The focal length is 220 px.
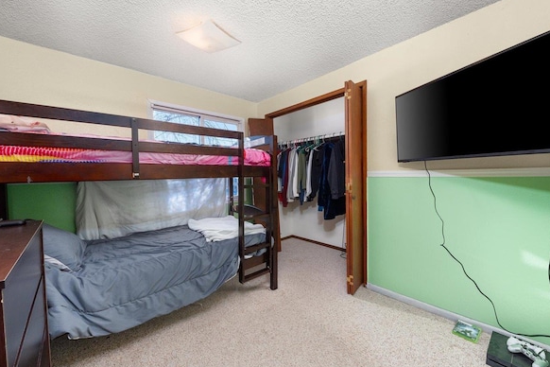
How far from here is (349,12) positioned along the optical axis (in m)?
1.53

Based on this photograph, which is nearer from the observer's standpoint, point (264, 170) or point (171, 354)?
point (171, 354)

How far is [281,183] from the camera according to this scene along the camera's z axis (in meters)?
3.41

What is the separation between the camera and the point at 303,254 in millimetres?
3040

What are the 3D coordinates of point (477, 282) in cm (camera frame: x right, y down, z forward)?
(140, 68, 154)

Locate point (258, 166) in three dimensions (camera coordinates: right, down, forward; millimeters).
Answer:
(-151, -164, 2045)

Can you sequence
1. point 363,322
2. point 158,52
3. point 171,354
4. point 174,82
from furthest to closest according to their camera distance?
1. point 174,82
2. point 158,52
3. point 363,322
4. point 171,354

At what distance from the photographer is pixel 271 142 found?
2639 mm

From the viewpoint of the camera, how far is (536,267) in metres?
1.34

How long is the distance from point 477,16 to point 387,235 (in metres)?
1.74

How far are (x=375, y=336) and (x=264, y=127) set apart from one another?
2.63m

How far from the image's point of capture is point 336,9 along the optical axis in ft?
4.91

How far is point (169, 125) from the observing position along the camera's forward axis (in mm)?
1458

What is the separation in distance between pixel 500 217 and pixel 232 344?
6.32 feet

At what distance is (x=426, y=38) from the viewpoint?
1.74 m

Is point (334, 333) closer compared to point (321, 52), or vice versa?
point (334, 333)

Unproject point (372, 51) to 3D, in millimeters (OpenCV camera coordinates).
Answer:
(902, -1216, 2016)

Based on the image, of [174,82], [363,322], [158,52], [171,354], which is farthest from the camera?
[174,82]

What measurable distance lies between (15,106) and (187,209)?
173 cm

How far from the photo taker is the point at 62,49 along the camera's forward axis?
1933 millimetres

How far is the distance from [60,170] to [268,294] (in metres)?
1.74

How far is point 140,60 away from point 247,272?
2373 millimetres

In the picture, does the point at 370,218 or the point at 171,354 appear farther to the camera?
the point at 370,218
